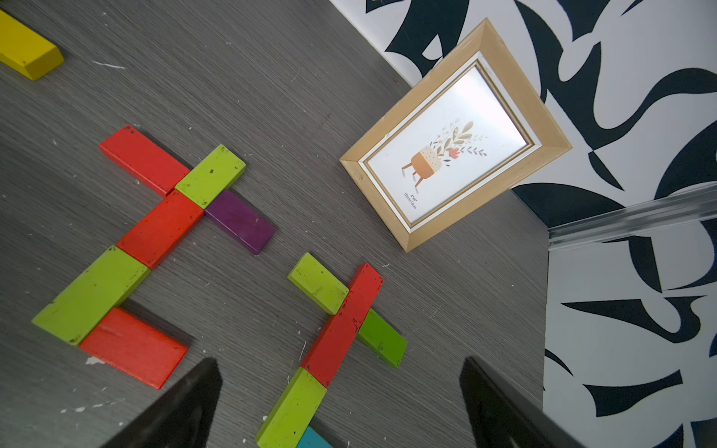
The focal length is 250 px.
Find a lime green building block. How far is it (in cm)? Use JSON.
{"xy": [285, 425], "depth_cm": 20.5}
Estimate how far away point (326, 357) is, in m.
0.235
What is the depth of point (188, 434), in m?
0.078
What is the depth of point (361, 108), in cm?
37.8
